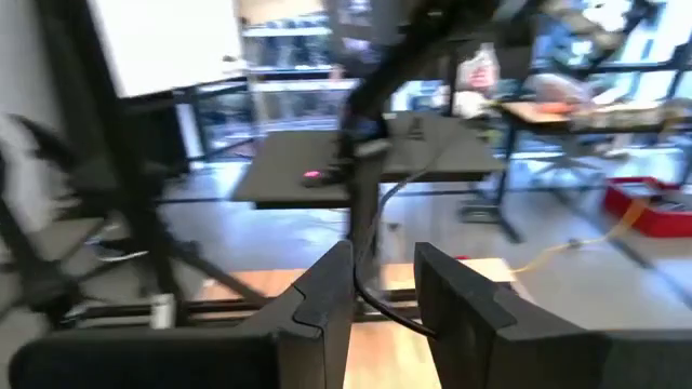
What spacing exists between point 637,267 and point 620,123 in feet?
2.870

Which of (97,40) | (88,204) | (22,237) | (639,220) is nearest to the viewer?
(97,40)

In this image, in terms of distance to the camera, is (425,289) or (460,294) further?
(425,289)

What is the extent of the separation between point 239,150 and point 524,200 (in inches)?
102.75

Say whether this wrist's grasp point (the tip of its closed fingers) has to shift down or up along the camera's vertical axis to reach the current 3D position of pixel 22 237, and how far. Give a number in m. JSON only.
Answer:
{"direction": "down", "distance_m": 0.055}

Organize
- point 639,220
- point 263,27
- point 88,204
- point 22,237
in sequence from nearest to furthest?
point 22,237
point 639,220
point 88,204
point 263,27

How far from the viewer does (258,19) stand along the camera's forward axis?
3.009 metres

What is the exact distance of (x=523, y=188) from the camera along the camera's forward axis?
3.060m

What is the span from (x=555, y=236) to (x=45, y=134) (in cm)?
295.6

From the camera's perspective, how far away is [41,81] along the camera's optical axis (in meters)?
2.403

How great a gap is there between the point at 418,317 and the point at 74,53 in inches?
29.44

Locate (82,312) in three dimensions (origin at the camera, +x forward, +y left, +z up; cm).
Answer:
(74.7, 58.4, -25.4)

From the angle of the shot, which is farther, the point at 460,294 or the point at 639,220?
the point at 639,220

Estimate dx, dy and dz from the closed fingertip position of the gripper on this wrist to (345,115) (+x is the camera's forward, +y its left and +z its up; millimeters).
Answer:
(407, 21, 137)

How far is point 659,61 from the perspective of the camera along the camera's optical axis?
336.4cm

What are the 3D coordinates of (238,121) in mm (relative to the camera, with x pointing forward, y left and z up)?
(3299, 1081, 701)

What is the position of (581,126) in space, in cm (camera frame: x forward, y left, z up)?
(198.3, -130.7, 39.3)

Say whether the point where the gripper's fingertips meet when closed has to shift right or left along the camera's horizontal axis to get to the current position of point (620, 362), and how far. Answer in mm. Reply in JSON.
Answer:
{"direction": "right", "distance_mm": 17}

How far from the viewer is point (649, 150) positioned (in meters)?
3.458

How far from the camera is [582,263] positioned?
2145 mm

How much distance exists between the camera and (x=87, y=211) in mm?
2726

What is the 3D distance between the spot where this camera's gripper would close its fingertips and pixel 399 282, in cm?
77.1

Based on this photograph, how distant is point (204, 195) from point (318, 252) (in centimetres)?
131.9

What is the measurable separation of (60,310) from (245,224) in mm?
1864

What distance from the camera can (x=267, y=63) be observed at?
3.166m

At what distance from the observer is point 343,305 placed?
7.9cm

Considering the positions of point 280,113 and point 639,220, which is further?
point 280,113
